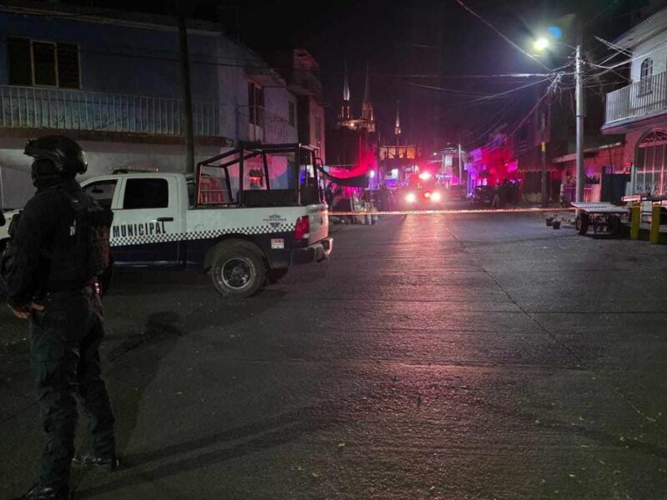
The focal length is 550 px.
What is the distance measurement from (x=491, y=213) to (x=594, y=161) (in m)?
6.06

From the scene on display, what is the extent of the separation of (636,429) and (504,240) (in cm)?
1285

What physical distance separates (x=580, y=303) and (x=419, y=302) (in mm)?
2307

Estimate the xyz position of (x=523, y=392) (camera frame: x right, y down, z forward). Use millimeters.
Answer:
(1584, 1187, 4598)

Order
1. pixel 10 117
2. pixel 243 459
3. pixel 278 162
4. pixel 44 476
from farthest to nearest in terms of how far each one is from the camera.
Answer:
pixel 278 162, pixel 10 117, pixel 243 459, pixel 44 476

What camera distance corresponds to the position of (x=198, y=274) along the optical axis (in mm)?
10742

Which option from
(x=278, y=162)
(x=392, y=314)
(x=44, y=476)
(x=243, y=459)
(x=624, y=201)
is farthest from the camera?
(x=278, y=162)

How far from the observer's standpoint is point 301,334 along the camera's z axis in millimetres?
6469

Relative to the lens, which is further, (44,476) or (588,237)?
(588,237)

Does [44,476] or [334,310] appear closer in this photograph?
[44,476]

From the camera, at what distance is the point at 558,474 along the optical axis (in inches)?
129

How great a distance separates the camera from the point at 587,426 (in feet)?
12.9

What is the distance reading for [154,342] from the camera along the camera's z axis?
6195 mm

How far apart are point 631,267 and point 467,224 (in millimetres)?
11311

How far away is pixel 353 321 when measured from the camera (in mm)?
7062

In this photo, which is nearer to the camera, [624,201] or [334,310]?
[334,310]

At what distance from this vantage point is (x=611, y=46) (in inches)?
837

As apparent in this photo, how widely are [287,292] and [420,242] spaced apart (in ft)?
25.4

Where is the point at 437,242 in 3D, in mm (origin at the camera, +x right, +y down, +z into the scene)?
(3022, -231, 16031)

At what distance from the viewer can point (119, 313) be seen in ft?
25.0

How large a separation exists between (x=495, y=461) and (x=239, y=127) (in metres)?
19.1

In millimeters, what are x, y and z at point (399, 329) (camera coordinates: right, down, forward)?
(795, 955, 6605)

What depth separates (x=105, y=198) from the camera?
928 centimetres
